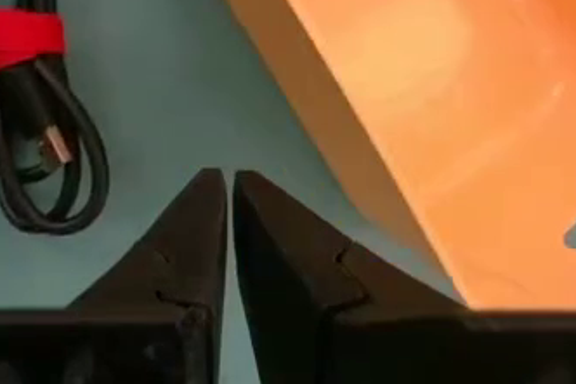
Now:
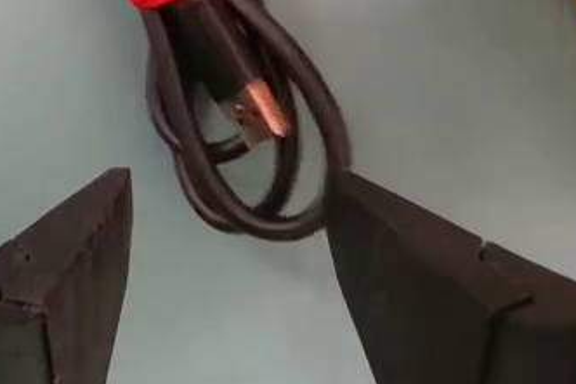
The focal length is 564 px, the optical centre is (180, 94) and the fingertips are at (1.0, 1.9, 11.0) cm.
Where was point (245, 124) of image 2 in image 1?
[44, 155]
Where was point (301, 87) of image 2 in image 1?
[80, 131]
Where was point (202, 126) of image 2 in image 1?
[15, 158]
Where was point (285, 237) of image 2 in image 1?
[65, 231]
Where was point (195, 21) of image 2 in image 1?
[15, 84]
